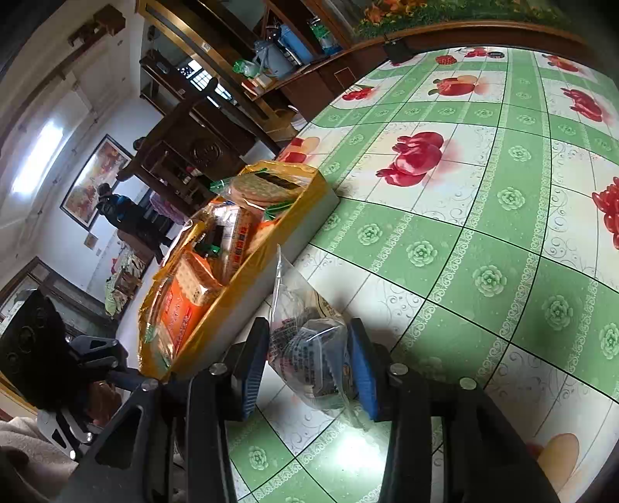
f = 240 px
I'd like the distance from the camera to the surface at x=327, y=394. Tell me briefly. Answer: 10.8 centimetres.
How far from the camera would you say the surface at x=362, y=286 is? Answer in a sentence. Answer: It's about 16.5 centimetres away.
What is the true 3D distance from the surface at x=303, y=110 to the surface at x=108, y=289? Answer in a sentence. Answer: They're about 455.8 centimetres apart.
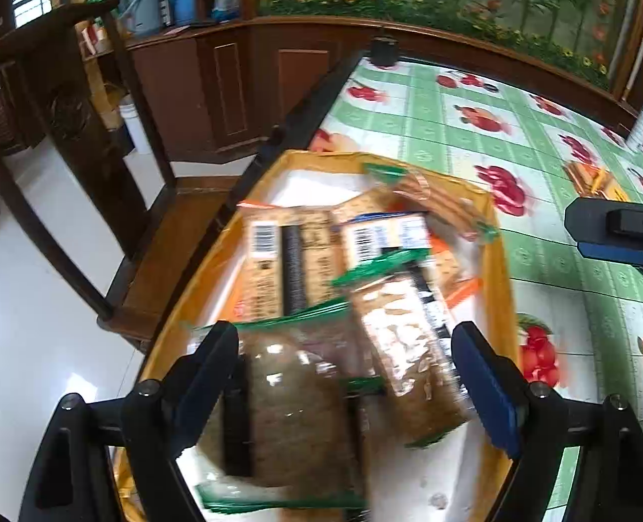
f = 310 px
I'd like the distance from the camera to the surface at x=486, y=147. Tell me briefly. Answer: 34.7 centimetres.
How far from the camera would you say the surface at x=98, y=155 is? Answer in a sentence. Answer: It's about 41.7 centimetres away.
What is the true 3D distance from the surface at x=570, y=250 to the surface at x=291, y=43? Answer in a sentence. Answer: They're about 130.1 centimetres apart.
